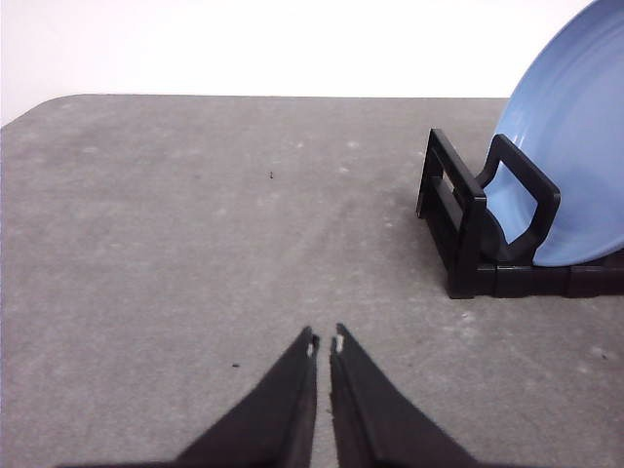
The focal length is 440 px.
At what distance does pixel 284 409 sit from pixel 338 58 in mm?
660

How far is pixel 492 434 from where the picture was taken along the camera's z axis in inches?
8.77

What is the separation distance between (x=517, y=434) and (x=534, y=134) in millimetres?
262

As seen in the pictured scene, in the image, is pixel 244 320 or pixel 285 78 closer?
pixel 244 320

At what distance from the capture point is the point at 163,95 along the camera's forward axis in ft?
2.293

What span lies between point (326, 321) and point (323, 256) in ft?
0.234

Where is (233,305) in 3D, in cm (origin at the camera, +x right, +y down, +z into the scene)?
(-6.2, 4.9, 29.9)

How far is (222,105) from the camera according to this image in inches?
25.98

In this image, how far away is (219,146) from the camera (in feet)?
1.745

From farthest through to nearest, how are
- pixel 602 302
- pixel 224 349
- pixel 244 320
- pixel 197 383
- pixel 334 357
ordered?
pixel 602 302, pixel 244 320, pixel 224 349, pixel 197 383, pixel 334 357

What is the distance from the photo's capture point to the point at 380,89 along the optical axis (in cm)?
69.8

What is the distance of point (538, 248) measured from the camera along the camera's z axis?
1.000 ft

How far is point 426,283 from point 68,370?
0.234m

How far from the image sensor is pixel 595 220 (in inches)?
11.80

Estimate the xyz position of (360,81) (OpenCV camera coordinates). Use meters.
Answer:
(0.055, -0.237, 0.691)

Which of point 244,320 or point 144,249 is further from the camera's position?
point 144,249

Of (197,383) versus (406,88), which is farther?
(406,88)

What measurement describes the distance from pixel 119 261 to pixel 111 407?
0.439 feet

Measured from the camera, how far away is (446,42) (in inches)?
25.98

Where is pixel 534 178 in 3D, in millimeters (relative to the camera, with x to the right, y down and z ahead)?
(141, -37, 299)

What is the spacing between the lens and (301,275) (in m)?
0.327

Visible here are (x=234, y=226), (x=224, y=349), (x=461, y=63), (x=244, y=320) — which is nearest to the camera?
(x=224, y=349)

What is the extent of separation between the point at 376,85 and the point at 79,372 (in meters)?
0.584
